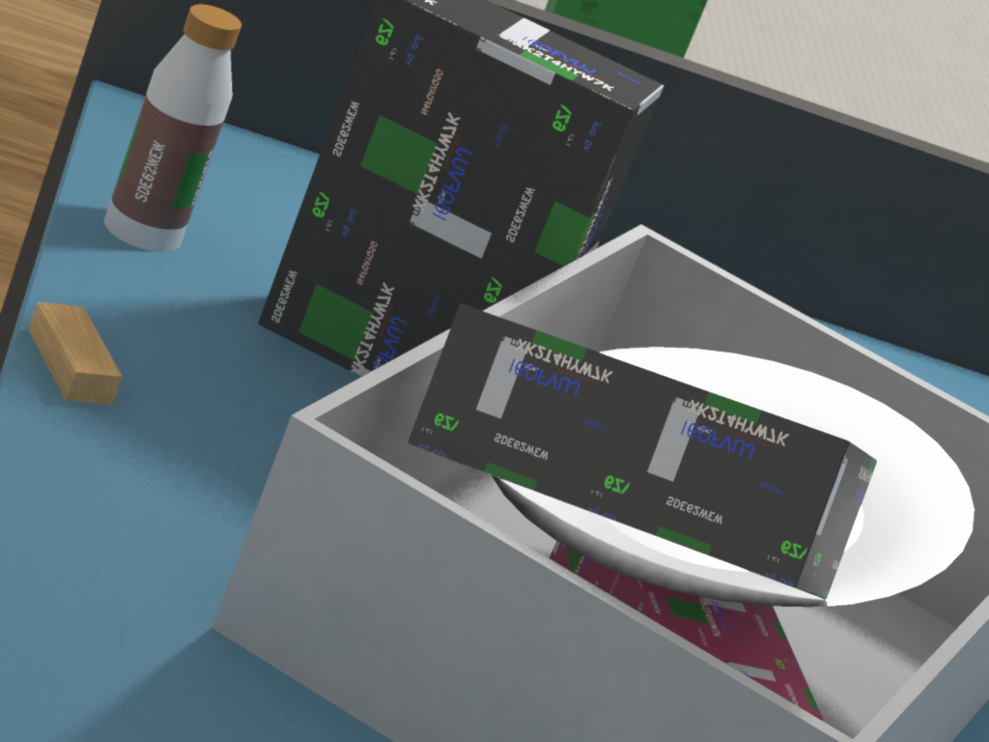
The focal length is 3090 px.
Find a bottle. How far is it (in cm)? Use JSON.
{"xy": [175, 134], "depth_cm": 174.5}
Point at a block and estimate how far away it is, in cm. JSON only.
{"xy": [74, 354], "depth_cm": 160.3}
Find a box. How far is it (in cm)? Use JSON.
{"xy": [452, 177], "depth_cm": 167.6}
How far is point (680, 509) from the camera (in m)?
1.407
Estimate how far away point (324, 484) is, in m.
1.406
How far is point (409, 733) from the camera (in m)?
1.421
